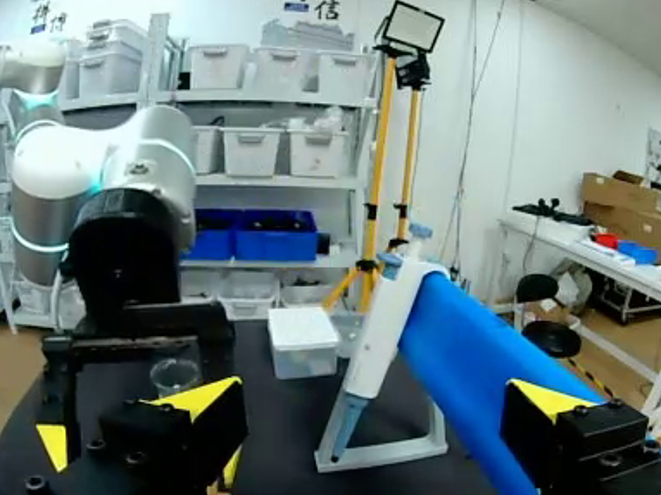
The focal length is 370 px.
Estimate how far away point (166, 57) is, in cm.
151.9
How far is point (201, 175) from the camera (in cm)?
158.5
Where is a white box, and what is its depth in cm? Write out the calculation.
Location: (302, 332)
Edges: (271, 344), (338, 340)
Span in the image = √((338 - 271)² + (344 - 340)²) = 67 px
True span ≈ 10.4 cm
Distance from the camera = focal length × true span / span in the image = 370 × 10.4 / 67 = 57.4 cm
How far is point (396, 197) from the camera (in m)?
2.414
